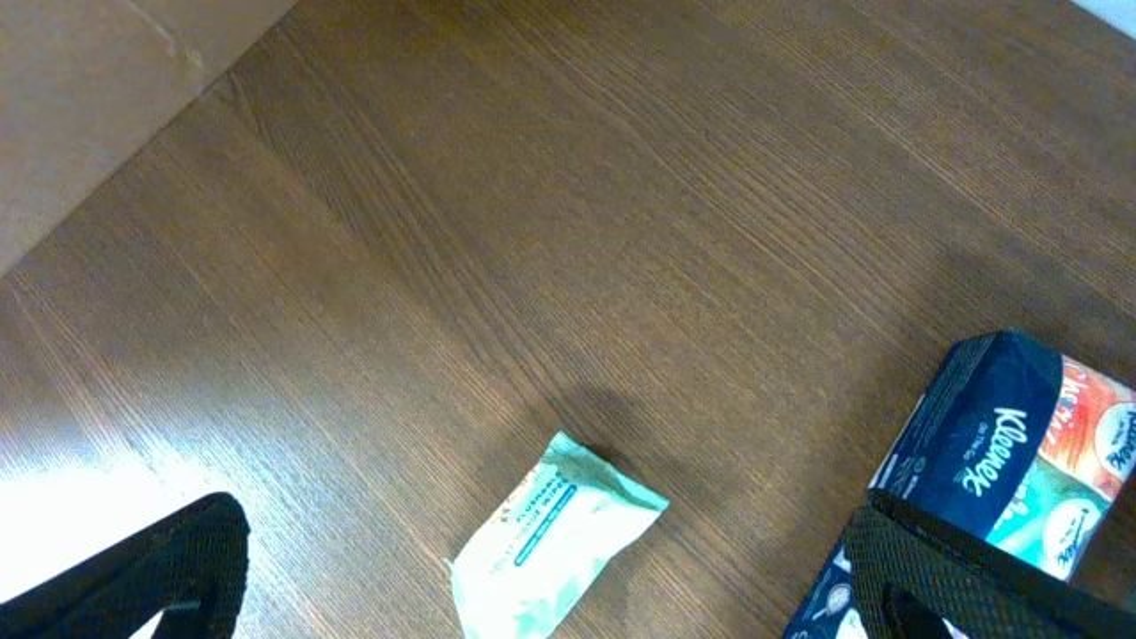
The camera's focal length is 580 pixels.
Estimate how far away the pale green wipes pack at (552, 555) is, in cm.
30.2
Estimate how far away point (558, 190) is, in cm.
37.5
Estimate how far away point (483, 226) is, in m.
0.376
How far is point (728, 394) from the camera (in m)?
0.336
